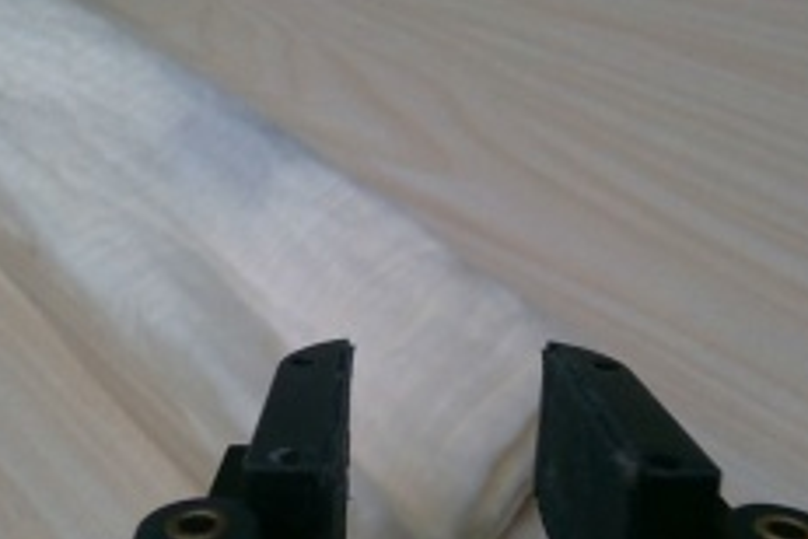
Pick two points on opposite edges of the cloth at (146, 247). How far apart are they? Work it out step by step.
Physical size ≈ 7.1 cm
Opposite edges: (78, 329), (256, 117)
Apparent size = √((256 − 78)² + (329 − 117)²) = 277 px
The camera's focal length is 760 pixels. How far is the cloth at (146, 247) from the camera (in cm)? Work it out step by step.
Depth = focal length × physical size / apparent size = 760 × 7.1 / 277 = 19.5 cm
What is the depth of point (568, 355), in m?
0.097
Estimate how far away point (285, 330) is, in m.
0.162
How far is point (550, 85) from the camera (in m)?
0.221
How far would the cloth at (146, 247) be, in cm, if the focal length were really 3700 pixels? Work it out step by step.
Depth = focal length × physical size / apparent size = 3700 × 7.1 / 277 = 94.8 cm
